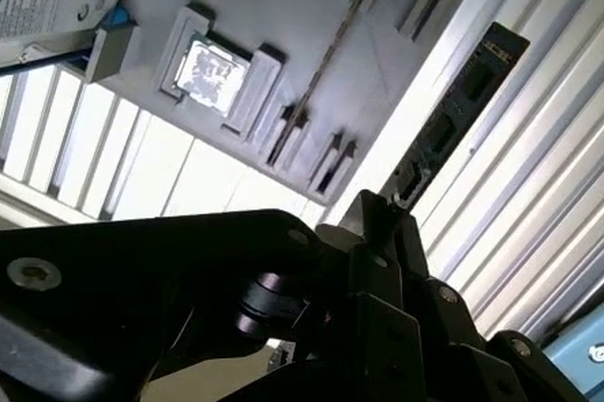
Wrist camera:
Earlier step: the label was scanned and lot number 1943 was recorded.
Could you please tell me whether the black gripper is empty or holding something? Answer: The gripper is holding something.
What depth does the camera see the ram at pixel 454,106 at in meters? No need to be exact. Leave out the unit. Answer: 0.15
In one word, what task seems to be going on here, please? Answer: Assembly
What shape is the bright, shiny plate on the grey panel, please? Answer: Roughly square
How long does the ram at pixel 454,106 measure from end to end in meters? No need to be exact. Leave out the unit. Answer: 0.05
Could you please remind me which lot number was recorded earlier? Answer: Lot number 1943
